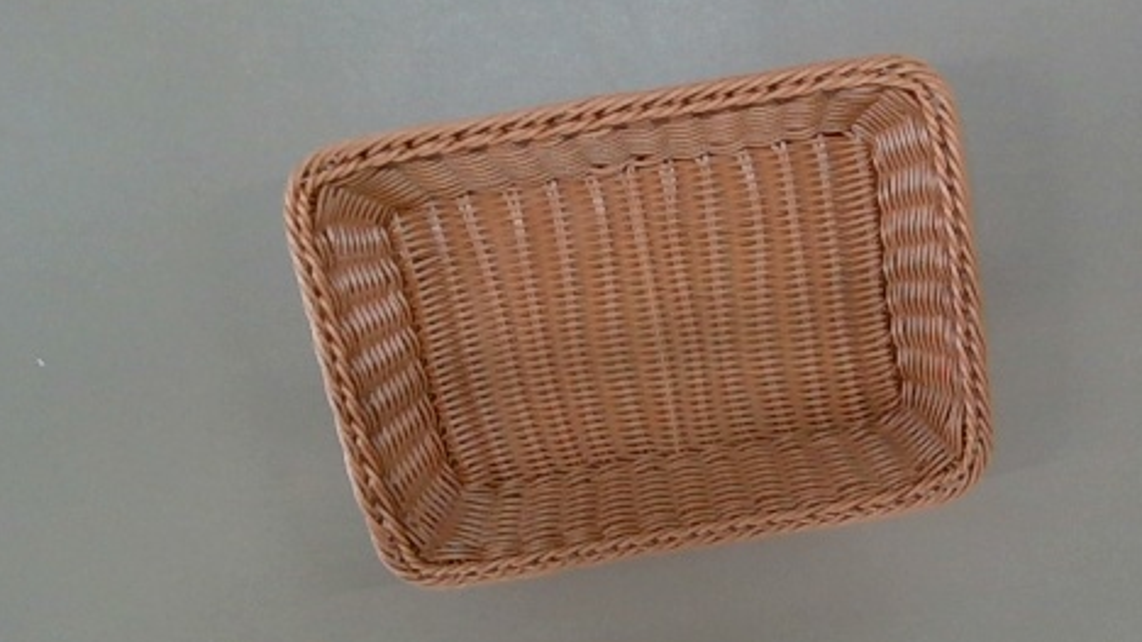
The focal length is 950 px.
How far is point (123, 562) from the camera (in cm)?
56.9
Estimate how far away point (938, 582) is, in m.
0.599
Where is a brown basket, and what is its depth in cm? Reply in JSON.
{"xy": [657, 321], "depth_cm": 54.9}
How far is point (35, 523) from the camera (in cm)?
56.2
